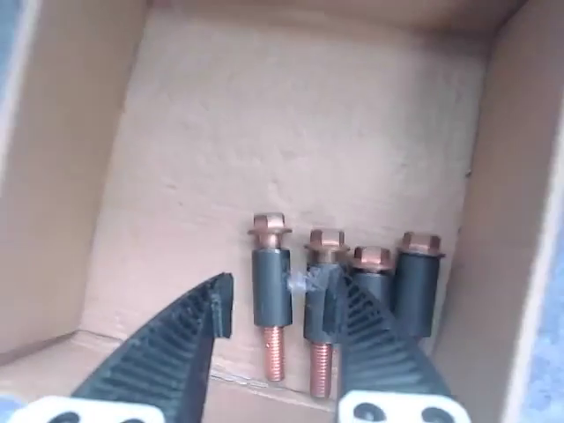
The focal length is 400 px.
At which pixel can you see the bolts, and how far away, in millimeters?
(269, 227), 191 millimeters

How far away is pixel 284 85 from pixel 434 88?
78 mm

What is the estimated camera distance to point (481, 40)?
0.204 metres

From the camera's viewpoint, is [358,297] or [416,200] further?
[416,200]

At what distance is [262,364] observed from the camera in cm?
19.9

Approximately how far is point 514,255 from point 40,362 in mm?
193

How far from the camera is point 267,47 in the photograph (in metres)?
0.221

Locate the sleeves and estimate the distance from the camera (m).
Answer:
[270,286], 0.188 m

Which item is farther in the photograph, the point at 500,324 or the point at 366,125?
the point at 366,125

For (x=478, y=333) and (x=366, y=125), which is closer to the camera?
(x=478, y=333)

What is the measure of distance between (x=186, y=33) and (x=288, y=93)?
6.9 centimetres

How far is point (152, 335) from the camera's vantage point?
0.096 meters

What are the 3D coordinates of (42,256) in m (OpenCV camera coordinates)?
(-0.101, 0.023, 0.175)

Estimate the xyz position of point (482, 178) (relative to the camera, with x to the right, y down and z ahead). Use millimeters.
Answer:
(94, -12, 184)

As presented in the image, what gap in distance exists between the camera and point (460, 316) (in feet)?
0.564

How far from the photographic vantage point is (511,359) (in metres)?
0.128

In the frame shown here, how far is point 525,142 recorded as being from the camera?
5.94 inches

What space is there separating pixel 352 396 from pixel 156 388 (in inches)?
1.52

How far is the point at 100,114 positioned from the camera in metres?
0.200
